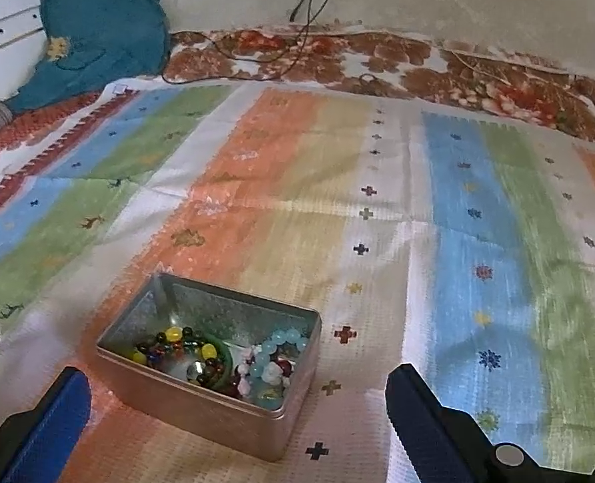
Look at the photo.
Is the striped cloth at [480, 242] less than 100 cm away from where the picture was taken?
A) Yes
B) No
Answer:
A
